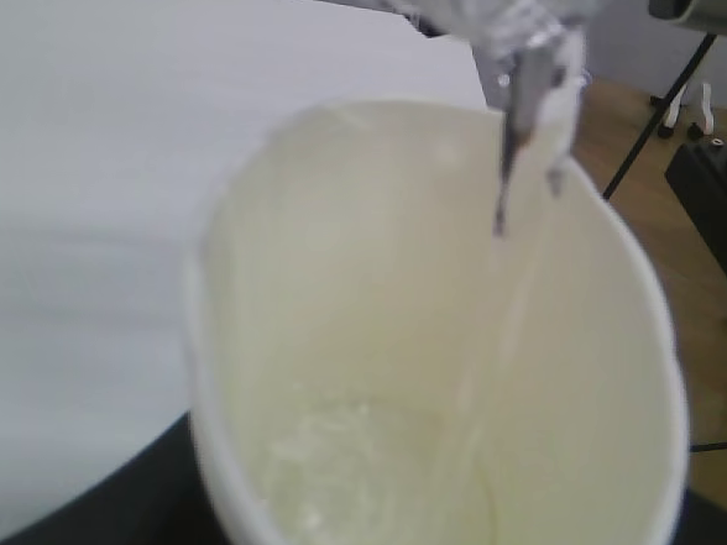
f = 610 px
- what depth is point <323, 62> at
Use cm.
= 41.4
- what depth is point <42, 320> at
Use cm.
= 22.8
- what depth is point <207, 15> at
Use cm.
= 43.4
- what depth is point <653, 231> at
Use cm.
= 157.2
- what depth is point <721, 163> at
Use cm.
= 34.5
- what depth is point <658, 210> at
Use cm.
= 164.4
